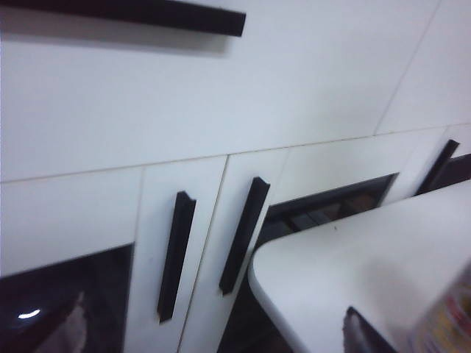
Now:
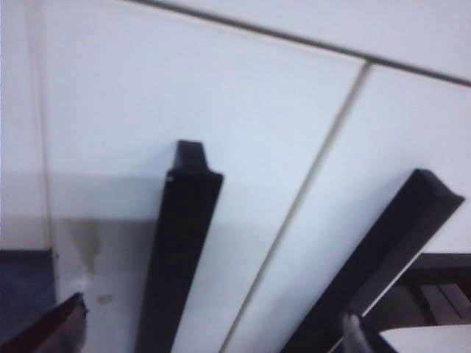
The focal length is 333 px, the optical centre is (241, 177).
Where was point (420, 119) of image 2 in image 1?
[252, 162]
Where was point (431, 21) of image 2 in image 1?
[246, 135]
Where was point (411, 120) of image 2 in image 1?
[249, 163]
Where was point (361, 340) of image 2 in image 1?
on the gripper
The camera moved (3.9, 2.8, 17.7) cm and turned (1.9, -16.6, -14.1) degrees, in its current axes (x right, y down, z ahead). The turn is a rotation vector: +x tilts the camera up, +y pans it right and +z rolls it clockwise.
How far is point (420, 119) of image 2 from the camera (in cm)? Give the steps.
In image 1: (252, 162)
Lens distortion: small
With the camera's turn undone = (252, 162) rotated by (-1.9, 16.6, 14.1) degrees = (354, 188)
Disparity in y = 188 − 119 = 69 px
Pixels from centre = 188 − 177 = 11 px
Depth = (focal length × move down − pixels from centre × move ahead) / disparity = (333 × 2.8 − 11 × 17.7) / 69 = (932.4 − 194.7) / 69 = 737.7 / 69 = 10.7 cm
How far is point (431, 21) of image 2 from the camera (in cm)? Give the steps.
In image 1: (246, 135)
Lens distortion: small
With the camera's turn undone = (246, 135) rotated by (-1.9, 16.6, 14.1) degrees = (354, 159)
Disparity in y = 159 − 21 = 138 px
Pixels from centre = 159 − 177 = -18 px
Depth = (focal length × move down − pixels from centre × move ahead) / disparity = (333 × 2.8 − (-18) × 17.7) / 138 = (932.4 − (-318.6)) / 138 = 1251 / 138 = 9.1 cm
